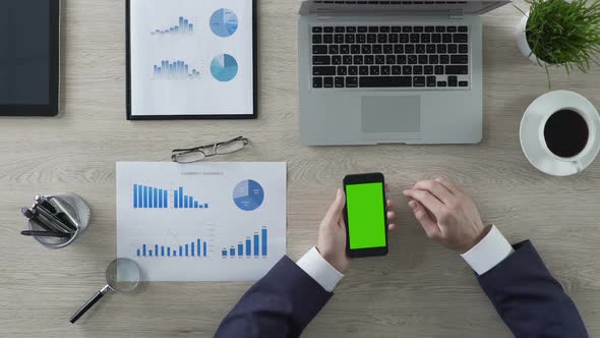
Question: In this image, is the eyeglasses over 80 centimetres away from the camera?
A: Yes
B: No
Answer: A

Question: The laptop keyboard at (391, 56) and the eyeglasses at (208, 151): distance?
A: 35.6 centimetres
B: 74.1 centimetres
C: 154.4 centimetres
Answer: A

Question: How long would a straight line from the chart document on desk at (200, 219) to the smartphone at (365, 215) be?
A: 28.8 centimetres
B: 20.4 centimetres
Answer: A

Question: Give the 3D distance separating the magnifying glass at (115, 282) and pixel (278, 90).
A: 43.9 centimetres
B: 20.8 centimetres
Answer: A

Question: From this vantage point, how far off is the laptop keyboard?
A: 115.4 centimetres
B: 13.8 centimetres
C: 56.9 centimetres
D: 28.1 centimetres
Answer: A

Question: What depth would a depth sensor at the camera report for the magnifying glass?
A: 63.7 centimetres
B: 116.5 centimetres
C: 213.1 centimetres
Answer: B

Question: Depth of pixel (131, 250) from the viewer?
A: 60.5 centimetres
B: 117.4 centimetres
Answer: B

